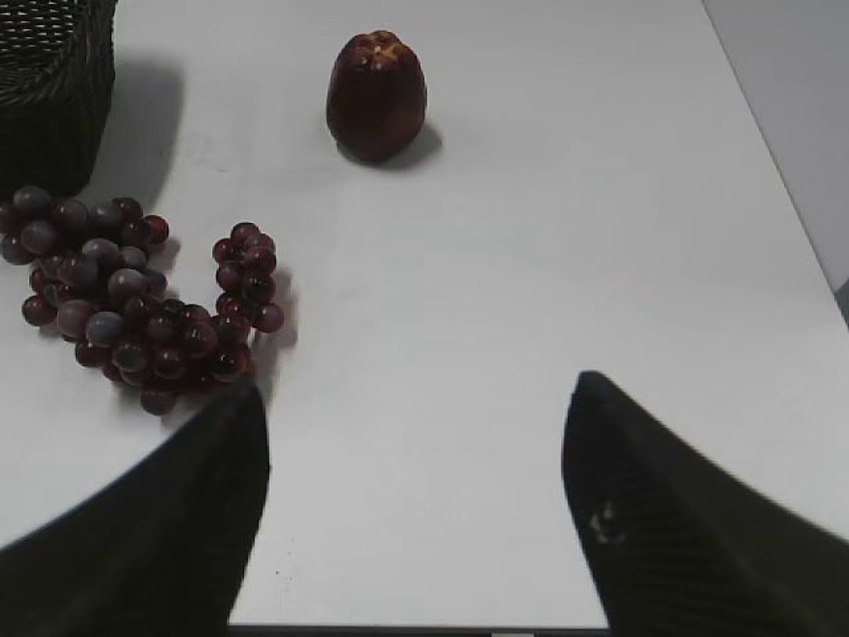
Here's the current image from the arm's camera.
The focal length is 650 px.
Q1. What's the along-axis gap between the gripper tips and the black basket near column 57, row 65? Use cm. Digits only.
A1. 34.0

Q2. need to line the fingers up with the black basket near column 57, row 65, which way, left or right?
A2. left

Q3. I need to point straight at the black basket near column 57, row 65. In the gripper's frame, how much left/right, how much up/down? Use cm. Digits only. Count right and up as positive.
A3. [-22.1, 3.4]

